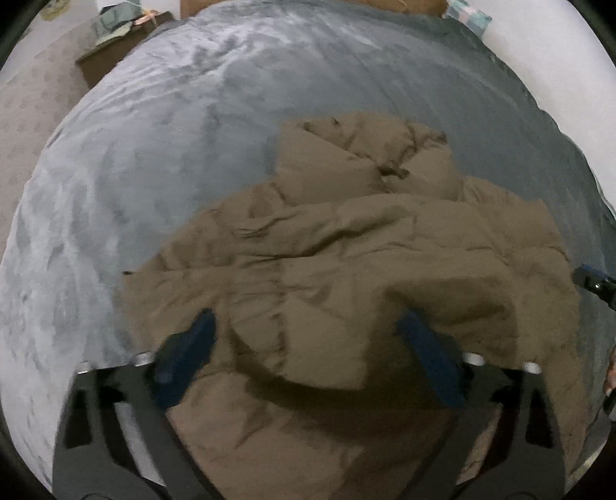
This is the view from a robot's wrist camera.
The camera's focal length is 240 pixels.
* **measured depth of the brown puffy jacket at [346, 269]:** 15cm
